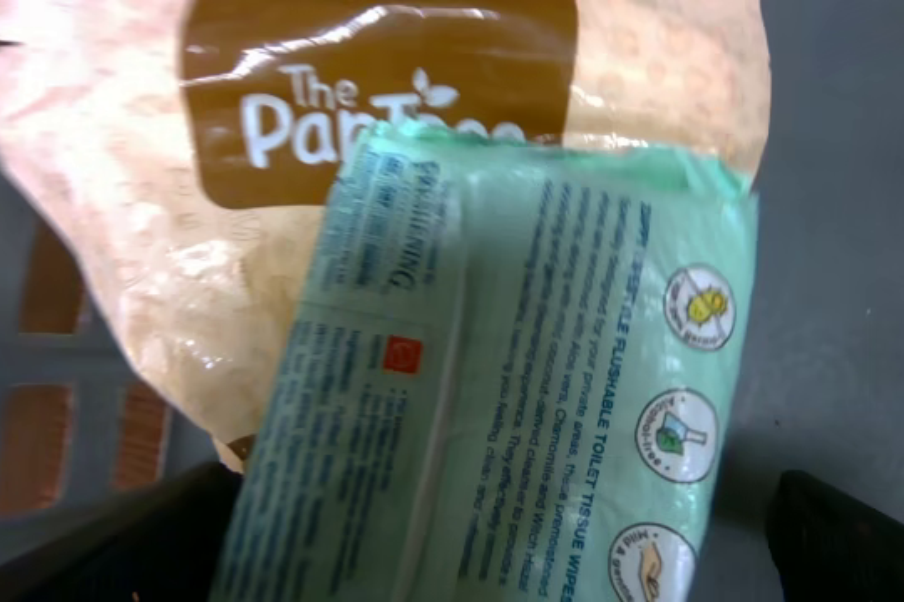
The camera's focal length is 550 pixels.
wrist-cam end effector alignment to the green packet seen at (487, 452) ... 0.1 centimeters to the left and 1.9 centimeters up
